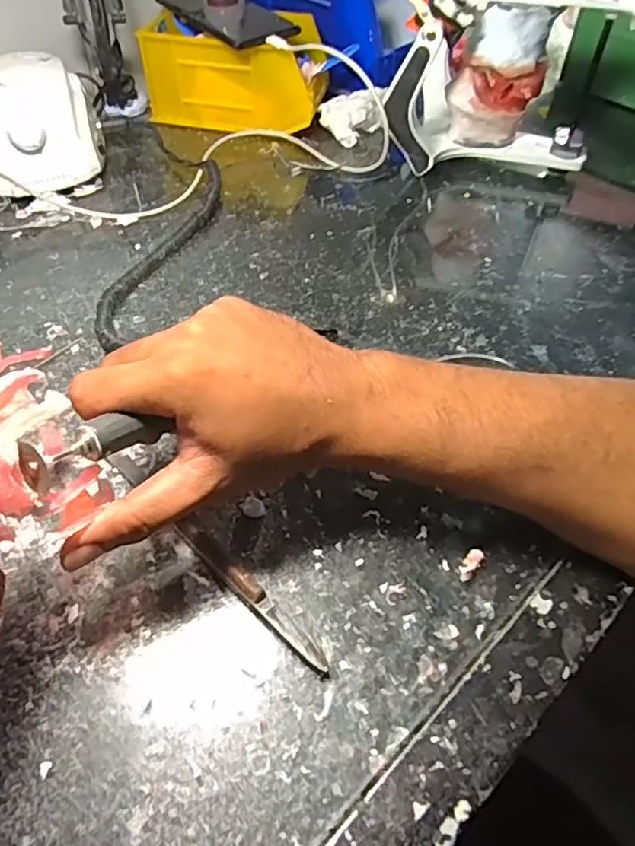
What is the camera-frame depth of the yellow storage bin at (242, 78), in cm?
61.0
